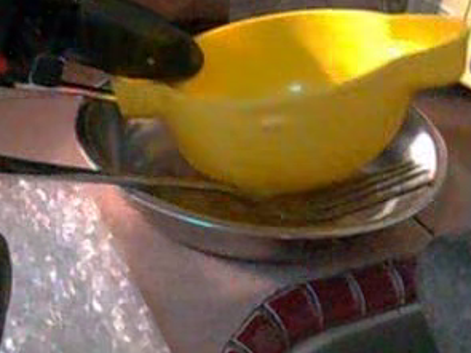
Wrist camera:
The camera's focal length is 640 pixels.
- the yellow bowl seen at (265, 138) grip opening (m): 0.114
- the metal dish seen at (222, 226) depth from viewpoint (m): 0.240
